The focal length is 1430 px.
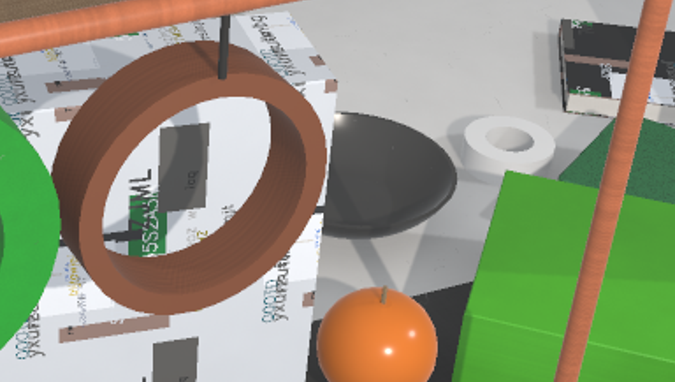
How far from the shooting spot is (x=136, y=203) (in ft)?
1.975

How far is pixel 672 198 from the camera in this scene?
891 millimetres

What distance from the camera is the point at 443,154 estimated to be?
91.9 cm

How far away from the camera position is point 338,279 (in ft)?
2.785

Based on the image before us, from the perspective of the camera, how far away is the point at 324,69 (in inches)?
24.00

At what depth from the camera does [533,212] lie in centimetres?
82.7

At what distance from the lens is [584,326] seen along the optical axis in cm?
61.4

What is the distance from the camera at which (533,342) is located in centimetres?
74.2

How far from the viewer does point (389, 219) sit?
89.9 centimetres

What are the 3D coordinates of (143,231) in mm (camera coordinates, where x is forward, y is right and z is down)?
(611, -83, 17)
